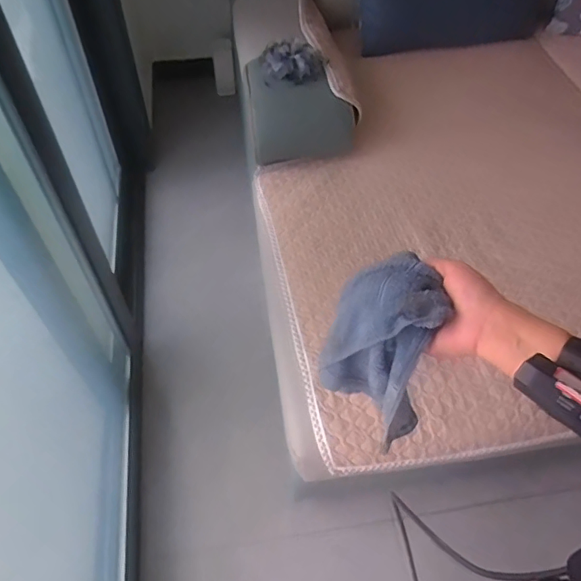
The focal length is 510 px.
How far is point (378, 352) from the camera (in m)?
0.502
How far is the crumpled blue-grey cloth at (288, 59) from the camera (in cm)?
133.9
